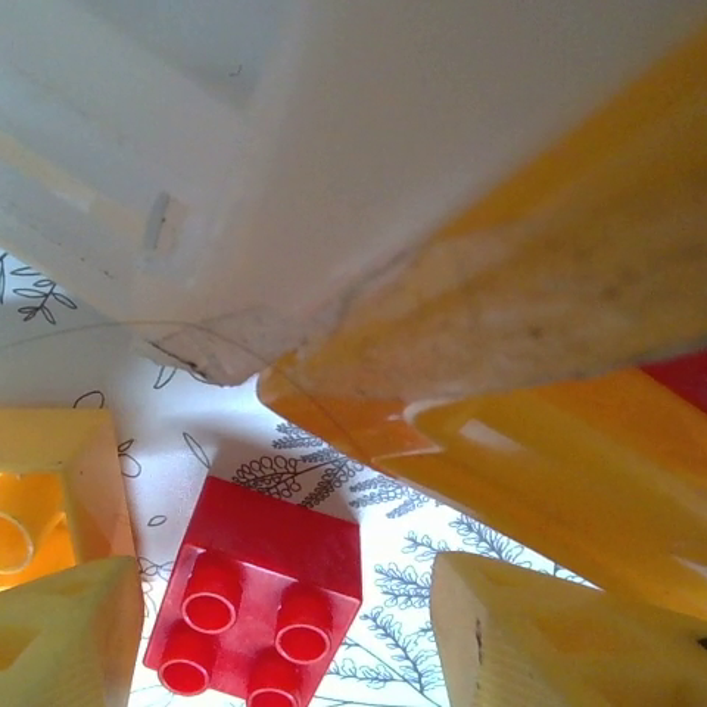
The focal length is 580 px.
Work out how much the end effector should move sideways and vertically to point at the four-stud red lego at (255, 597). Answer in m. Return JSON. Count right and up as positive. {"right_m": -0.006, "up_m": -0.006}
In this wrist-cam shot, is the upturned orange lego at (5, 508) on the left or the right side of the fingers? Return JSON. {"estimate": "left"}
How far is the white bin at (248, 133) from the tool's pointing line, up or down, in the wrist camera image? Answer in m. Return JSON. Count up as positive. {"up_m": 0.066}
Q: lateral offset of the white bin at (248, 133) from the end effector's fingertips. Answer in m. Return JSON. Use signs: + is right. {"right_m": -0.006}
